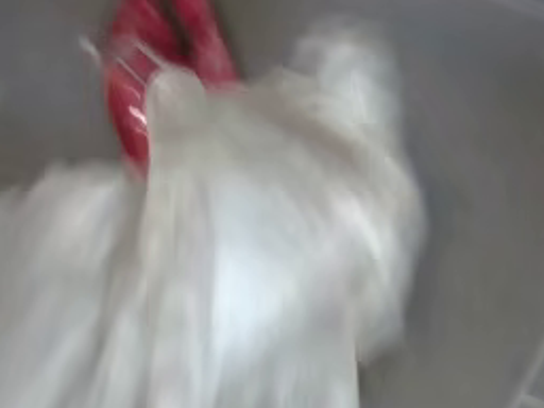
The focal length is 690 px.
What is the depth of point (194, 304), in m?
0.188
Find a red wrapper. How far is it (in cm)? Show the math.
Position in the image: (160, 26)
Opposite edges: (103, 88), (226, 40)
Size in the image = sqrt((226 - 103)^2 + (88 - 40)^2) = 132 px
Actual size ≈ 4.2 cm
Distance = focal length * actual size / size in the image = 690 * 4.2 / 132 = 22.0 cm
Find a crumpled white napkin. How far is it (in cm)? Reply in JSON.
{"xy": [219, 302], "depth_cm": 18.8}
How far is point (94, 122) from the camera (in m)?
0.228
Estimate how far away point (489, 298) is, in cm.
22.4
